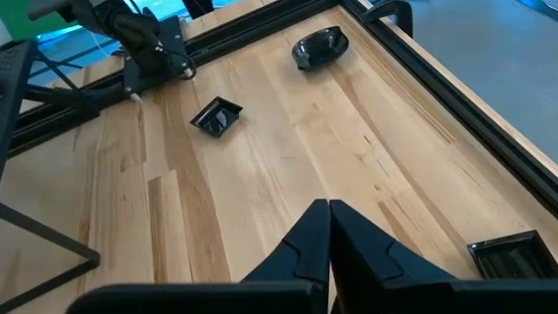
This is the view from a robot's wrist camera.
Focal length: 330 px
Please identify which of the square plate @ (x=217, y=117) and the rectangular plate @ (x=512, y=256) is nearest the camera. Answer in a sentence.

Of the two, the square plate @ (x=217, y=117) and the rectangular plate @ (x=512, y=256), the one nearest the camera is the rectangular plate.

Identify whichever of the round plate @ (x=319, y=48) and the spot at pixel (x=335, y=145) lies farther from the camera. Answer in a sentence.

In this photo, of the round plate @ (x=319, y=48) and the spot at pixel (x=335, y=145), the more distant one is the round plate @ (x=319, y=48).

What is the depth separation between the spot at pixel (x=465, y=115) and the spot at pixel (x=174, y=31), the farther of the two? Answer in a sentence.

The front-to-back separation from the spot at pixel (x=465, y=115) back to the spot at pixel (x=174, y=31) is 0.301m.

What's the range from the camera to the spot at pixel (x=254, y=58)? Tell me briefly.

The depth of the spot at pixel (x=254, y=58) is 0.585m.

